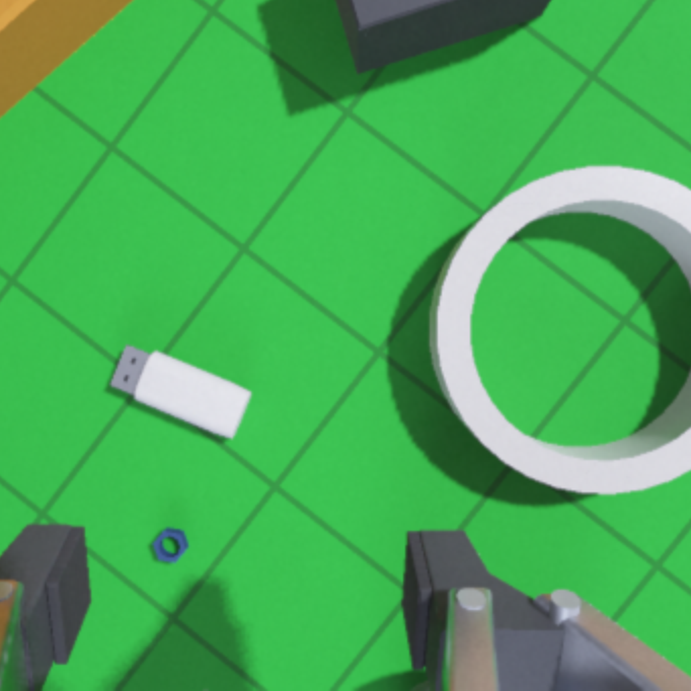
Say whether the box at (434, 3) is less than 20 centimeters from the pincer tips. Yes.
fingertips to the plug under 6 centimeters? No.
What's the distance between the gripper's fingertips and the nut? Roughly 11.4 centimeters.
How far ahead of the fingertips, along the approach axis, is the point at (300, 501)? Roughly 9.4 centimeters.
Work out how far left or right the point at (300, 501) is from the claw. Right 1.0 centimeters.
